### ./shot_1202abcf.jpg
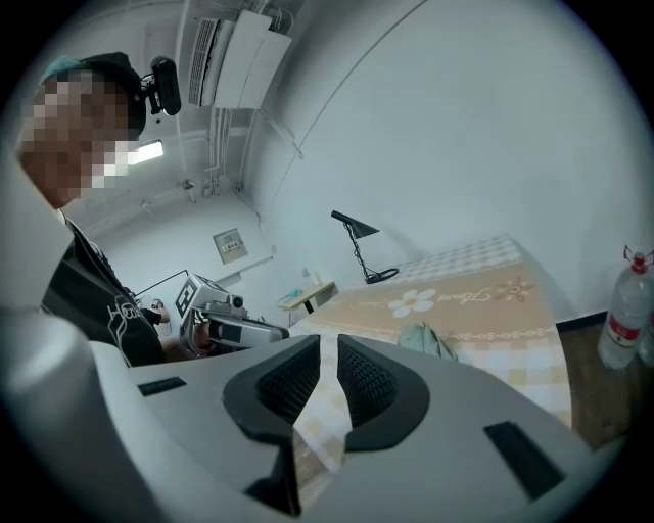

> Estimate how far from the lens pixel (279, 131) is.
131.8cm.
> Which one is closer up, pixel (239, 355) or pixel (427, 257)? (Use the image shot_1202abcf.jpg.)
Pixel (239, 355).
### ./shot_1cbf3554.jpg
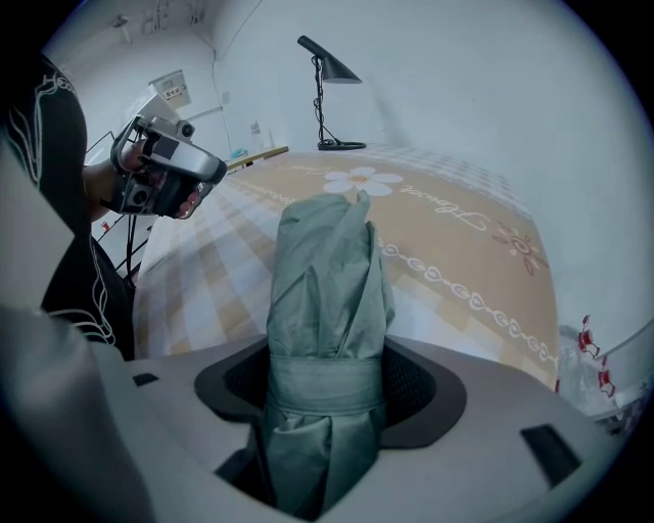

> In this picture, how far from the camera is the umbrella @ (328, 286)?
8.9cm.
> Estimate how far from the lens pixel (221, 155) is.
182.9cm.
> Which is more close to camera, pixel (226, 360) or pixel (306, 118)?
Pixel (226, 360).
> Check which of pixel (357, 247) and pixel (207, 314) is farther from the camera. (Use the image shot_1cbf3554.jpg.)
Pixel (207, 314).
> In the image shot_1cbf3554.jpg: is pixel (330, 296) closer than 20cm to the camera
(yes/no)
Yes.
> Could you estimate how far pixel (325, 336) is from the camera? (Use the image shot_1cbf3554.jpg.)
8.0cm.
